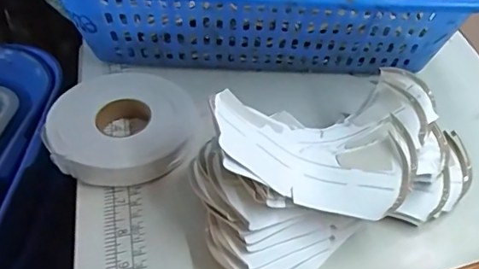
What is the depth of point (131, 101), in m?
0.383
